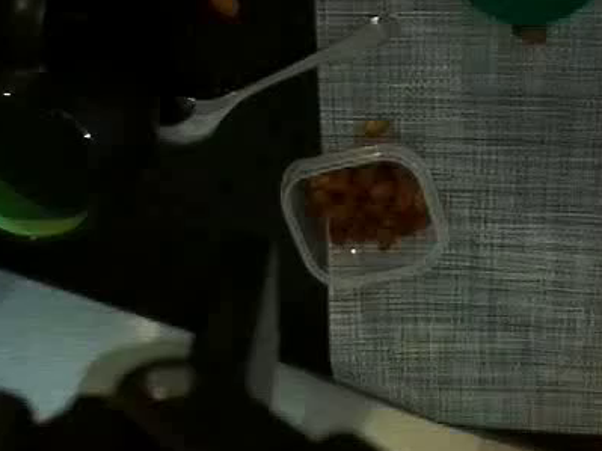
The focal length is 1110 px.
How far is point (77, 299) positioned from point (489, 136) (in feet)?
0.986

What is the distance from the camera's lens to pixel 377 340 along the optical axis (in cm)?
73.7

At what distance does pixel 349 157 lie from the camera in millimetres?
650

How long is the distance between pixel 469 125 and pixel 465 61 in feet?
0.137

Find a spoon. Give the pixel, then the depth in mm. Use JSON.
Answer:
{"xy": [278, 79], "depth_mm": 636}

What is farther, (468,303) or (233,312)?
(468,303)

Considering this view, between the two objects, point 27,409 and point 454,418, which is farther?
point 454,418

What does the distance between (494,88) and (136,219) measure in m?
0.244

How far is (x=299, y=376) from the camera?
764 mm

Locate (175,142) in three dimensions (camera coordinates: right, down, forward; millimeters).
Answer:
(-75, -50, 670)

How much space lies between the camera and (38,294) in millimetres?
747

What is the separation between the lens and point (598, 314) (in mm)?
702

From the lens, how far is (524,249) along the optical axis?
681 mm

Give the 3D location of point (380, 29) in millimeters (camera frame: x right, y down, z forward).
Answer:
(45, -110, 610)

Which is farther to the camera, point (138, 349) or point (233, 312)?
point (138, 349)

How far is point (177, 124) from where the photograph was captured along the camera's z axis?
0.659 meters

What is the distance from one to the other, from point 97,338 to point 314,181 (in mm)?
186

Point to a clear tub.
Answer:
[367,219]

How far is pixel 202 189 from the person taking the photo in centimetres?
69.0
